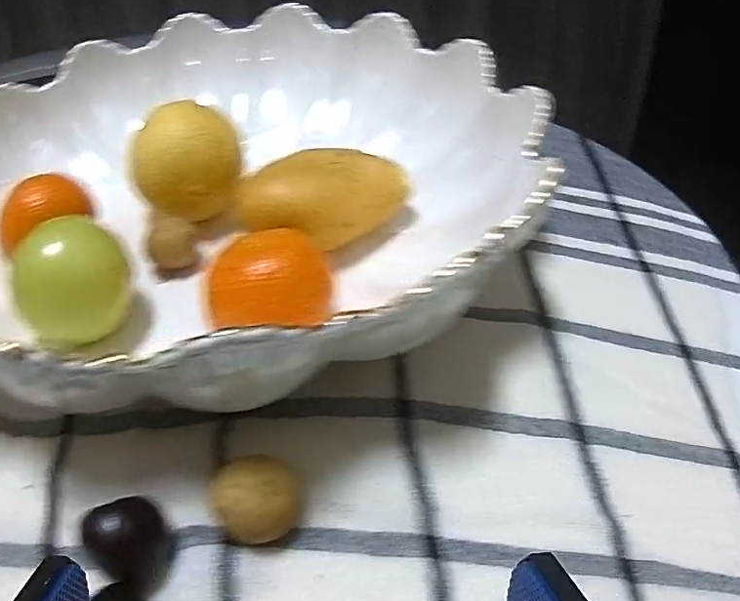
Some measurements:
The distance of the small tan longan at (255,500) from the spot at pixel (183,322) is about 93 mm.
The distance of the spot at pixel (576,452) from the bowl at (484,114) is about 154 mm.
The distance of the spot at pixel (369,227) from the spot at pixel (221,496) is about 130 mm.
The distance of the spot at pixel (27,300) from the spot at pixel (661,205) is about 317 mm.
